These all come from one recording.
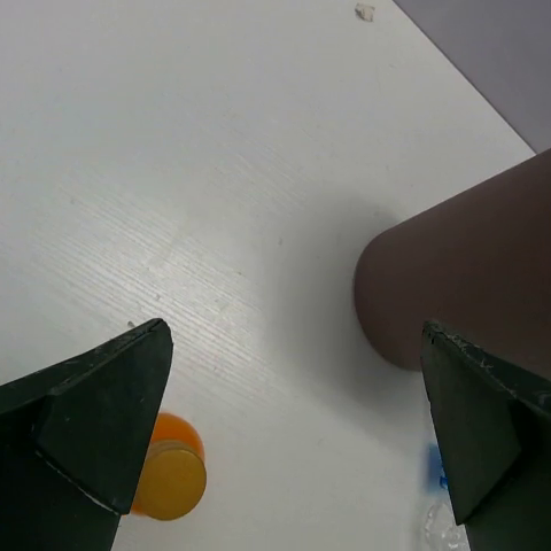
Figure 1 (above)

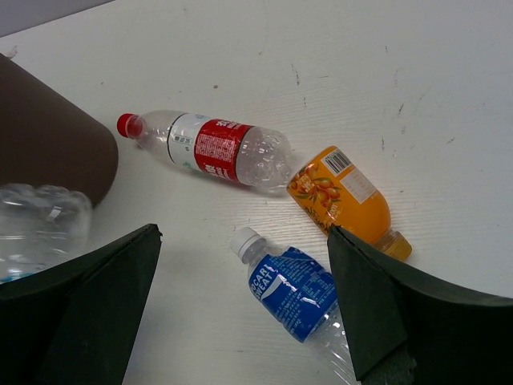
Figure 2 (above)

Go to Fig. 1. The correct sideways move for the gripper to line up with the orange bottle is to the left.
